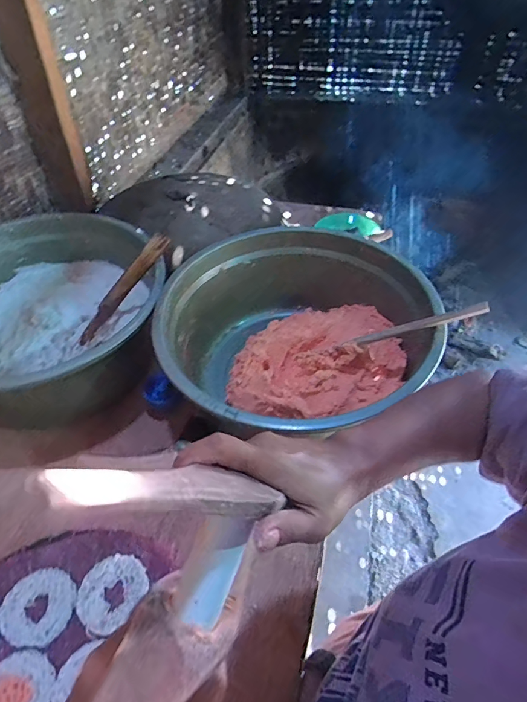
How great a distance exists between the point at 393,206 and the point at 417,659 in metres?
1.784

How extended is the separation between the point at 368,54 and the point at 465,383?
1973mm

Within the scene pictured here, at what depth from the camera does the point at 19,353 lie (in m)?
0.699

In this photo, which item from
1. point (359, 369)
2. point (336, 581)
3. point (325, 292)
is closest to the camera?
point (359, 369)

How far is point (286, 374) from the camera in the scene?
0.701 metres

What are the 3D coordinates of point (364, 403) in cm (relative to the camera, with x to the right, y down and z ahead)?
(14.6, 7.6, 60.8)

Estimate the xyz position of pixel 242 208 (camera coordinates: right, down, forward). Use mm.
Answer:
(-50, -333, 979)

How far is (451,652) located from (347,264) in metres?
0.594

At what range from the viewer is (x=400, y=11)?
1.686 meters

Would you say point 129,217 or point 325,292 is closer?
point 325,292

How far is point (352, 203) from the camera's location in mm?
1898

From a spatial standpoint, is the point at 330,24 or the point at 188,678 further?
the point at 330,24

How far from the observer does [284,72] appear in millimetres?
2001

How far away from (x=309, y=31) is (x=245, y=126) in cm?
47.9

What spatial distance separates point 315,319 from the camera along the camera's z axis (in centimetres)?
72.1

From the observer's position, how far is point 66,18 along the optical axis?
99.4 centimetres

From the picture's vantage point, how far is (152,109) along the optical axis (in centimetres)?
143.1

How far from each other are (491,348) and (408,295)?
1.543 m

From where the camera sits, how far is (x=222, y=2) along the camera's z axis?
176.6 centimetres

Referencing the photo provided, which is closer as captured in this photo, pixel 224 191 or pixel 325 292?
pixel 325 292

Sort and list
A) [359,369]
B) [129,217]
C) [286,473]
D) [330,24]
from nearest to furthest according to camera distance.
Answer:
[286,473] → [359,369] → [129,217] → [330,24]

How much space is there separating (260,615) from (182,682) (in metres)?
0.321

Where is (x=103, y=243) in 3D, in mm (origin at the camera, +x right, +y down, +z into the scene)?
(-313, -209, 821)
